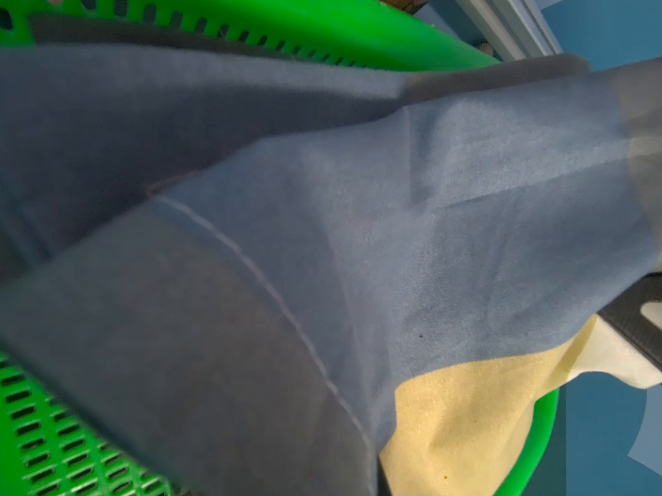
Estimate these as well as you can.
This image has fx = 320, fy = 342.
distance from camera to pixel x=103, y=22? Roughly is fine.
About 4 in.
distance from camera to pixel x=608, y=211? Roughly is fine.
About 5 in.
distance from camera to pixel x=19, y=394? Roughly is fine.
About 6 in.
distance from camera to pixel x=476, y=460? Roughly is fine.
About 6 in.
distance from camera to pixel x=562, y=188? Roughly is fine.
About 4 in.
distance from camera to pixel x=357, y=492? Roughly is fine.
About 3 in.
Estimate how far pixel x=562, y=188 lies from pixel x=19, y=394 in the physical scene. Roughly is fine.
About 9 in.
